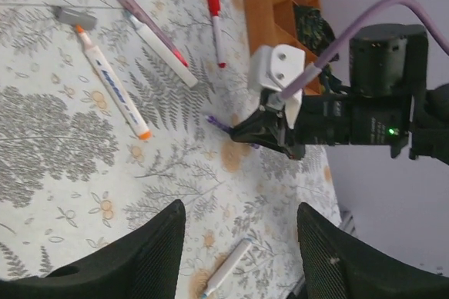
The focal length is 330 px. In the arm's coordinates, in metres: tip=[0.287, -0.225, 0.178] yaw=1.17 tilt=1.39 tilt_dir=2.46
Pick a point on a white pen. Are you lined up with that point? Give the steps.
White pen: at (228, 265)
Spot straight below the gripper: (47, 235)
Gap right in the image ≈ 0.207 m
Gap up in the image ≈ -0.009 m
Image right, in the arm's axes = (cos(yaw), sin(yaw)) = (cos(1.17), sin(1.17)) = (0.390, 0.921)
Image up, in the arm's axes = (-sin(yaw), cos(yaw)) = (-0.921, 0.390)
Move = gap right · image right + gap up · image up = 0.207 · (0.390, 0.921) + (-0.009) · (-0.921, 0.390) = (0.089, 0.187) m
Goal = tip + move = (0.287, -0.225) + (0.089, 0.187) = (0.376, -0.038) m
Length of the move = √(0.089² + 0.187²) = 0.207 m
Lined up (within 0.02 m)? 0.207 ≥ 0.02, so no
